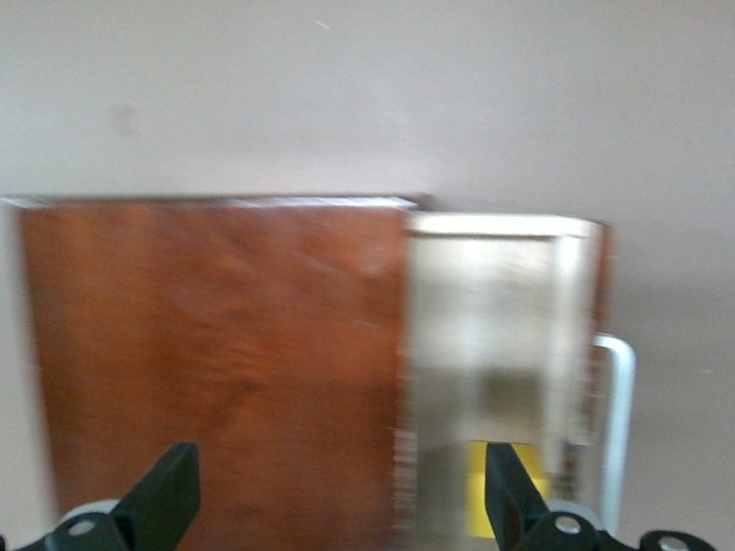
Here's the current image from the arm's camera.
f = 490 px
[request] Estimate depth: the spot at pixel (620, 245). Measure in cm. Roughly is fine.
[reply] 45 cm.
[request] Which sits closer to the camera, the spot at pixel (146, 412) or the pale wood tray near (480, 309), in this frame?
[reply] The spot at pixel (146, 412).
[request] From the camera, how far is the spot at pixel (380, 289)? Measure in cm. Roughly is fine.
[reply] 28 cm.
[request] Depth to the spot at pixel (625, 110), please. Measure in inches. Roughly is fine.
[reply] 17 in.
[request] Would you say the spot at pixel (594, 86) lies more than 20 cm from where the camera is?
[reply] Yep.
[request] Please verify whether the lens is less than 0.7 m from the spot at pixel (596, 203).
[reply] Yep.
